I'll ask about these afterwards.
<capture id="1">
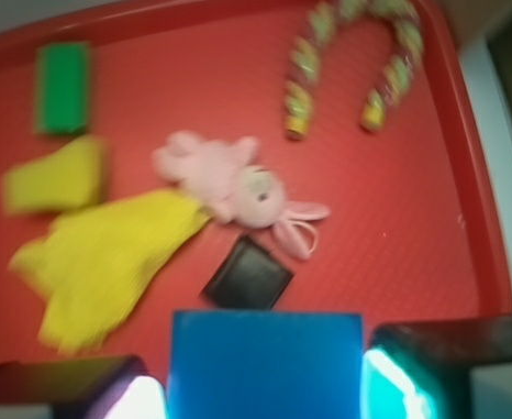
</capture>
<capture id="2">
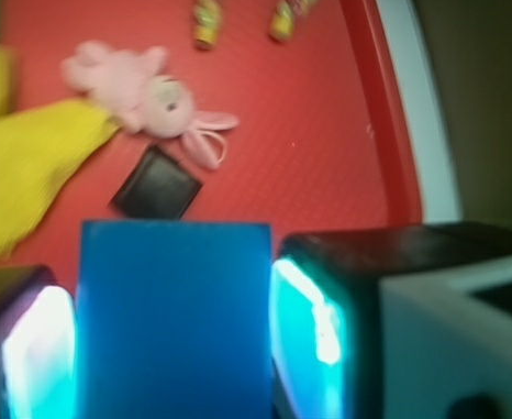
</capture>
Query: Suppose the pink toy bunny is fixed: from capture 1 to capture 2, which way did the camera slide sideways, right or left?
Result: right
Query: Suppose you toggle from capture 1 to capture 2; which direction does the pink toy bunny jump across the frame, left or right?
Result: left
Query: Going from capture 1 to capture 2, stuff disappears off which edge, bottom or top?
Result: top
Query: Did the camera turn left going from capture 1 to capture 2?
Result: no
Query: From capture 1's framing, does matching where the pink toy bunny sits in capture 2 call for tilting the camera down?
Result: yes
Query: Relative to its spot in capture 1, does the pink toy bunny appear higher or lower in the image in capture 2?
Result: higher
